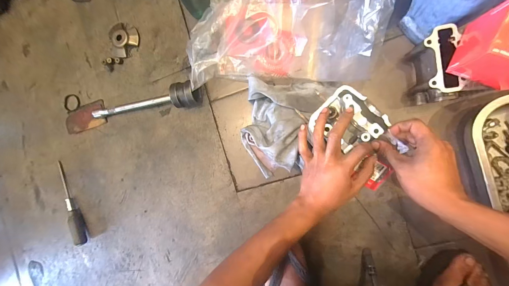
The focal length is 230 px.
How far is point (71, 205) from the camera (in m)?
0.535
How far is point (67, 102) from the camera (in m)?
0.547
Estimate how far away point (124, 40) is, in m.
0.502
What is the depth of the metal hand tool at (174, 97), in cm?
48.5
